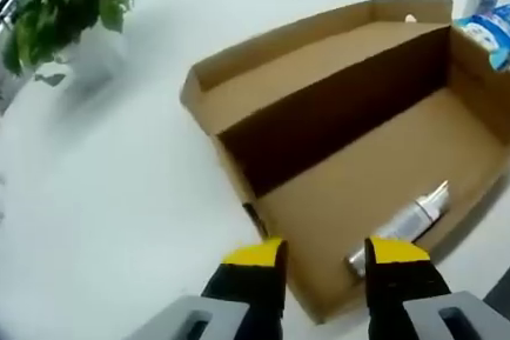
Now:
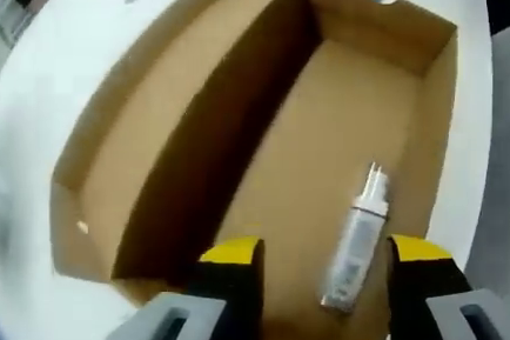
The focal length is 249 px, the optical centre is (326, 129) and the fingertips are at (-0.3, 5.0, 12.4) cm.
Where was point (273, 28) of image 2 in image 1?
[411, 58]
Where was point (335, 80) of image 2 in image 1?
[439, 118]
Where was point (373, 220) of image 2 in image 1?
[424, 219]
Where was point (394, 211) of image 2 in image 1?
[440, 221]
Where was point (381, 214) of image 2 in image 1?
[431, 218]
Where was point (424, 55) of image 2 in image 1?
out of view
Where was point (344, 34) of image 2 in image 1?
[463, 89]
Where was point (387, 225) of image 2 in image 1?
[432, 228]
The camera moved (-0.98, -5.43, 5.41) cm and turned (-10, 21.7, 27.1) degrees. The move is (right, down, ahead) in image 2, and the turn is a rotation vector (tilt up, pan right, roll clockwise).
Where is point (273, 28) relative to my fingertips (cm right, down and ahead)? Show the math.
Same point in image 1: (411, 58)
Lens distortion: too large to triangulate
Depth by eye ≈ 19.4 cm
Right of the camera ≈ -4.5 cm
Down from the camera ≈ -8.5 cm
Offset = (right, down, depth) - fingertips = (-4.5, -8.5, 19.4) - (-0.3, 5.0, 12.4) = (-4.2, -13.5, 7.0) cm
If I closed now, would that point be between the fingertips? no
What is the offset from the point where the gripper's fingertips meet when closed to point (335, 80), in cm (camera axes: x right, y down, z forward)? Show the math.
Same point in image 1: (439, 118)
Lens distortion: too large to triangulate
Depth by eye ≈ 25.4 cm
Right of the camera = (x - centre x) * depth / focal length = (335 - 326) * 25.4 / 249 = 0.9 cm
Down from the camera = (y - centre y) * depth / focal length = (80 - 129) * 25.4 / 249 = -5.0 cm
Offset = (right, down, depth) - fingertips = (0.9, -5.0, 25.4) - (-0.3, 5.0, 12.4) = (1.2, -10.0, 13.0) cm
If I closed now, would that point be between the fingertips? no
